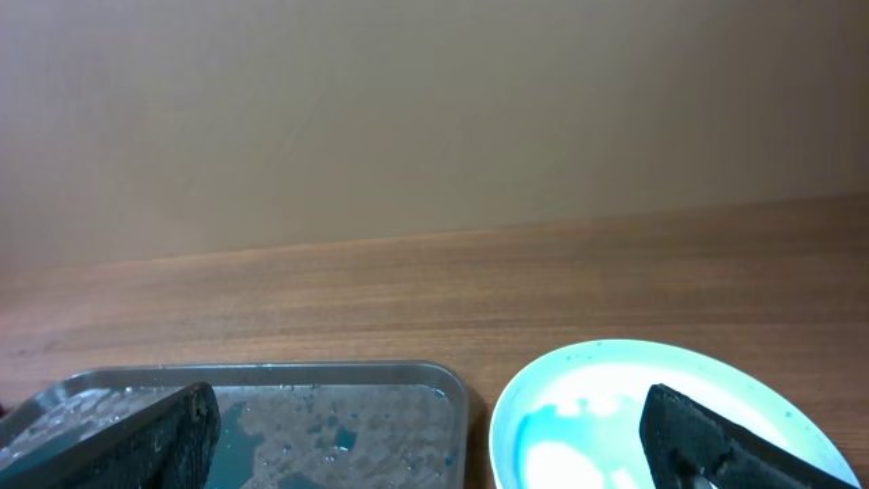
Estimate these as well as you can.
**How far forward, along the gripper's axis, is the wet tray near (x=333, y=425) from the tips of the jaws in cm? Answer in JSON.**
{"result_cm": 17.4}

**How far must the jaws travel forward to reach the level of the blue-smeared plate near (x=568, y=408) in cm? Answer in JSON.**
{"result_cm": 15.8}

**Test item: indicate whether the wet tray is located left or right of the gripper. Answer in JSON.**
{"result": "left"}

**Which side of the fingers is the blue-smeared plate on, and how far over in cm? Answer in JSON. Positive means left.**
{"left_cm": -9.4}

